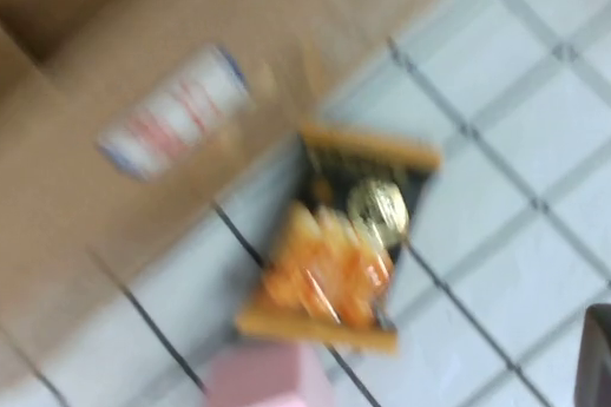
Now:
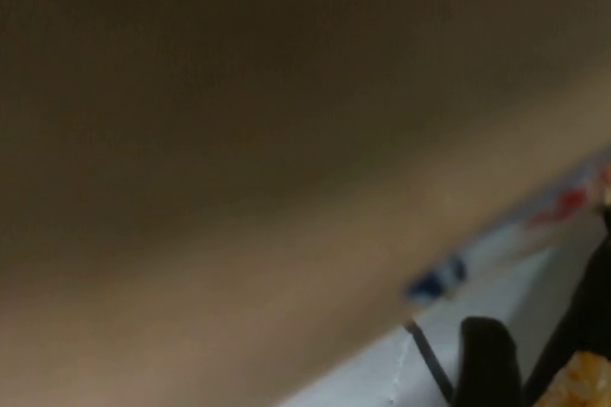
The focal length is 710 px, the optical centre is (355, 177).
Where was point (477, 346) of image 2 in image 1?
on the gripper
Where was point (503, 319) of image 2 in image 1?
on the gripper
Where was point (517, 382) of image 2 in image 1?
on the gripper
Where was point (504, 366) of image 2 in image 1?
on the gripper
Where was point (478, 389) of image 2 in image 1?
on the gripper
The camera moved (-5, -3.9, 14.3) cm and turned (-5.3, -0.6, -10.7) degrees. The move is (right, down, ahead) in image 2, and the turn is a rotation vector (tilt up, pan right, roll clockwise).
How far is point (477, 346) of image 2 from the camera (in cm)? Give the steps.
In image 1: it moves with the camera, so can't triangulate
Depth by eye ≈ 9.4 cm
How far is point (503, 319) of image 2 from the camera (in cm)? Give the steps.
In image 1: it moves with the camera, so can't triangulate
Depth by eye ≈ 15.5 cm
